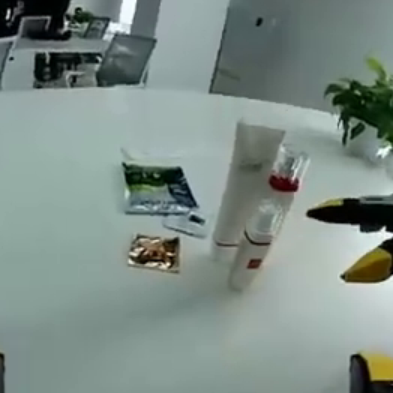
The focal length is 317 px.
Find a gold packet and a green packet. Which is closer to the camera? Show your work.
Gold packet: at (150, 251), depth ~ 41.0 cm
Green packet: at (155, 187), depth ~ 53.8 cm
Comparison: 41.0 < 53.8
Answer: gold packet
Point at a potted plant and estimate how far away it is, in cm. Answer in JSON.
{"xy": [377, 111], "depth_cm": 88.1}
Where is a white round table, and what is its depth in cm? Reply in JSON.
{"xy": [71, 351], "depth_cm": 27.2}
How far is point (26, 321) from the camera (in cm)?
28.5
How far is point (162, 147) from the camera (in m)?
0.692
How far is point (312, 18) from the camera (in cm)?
244.9
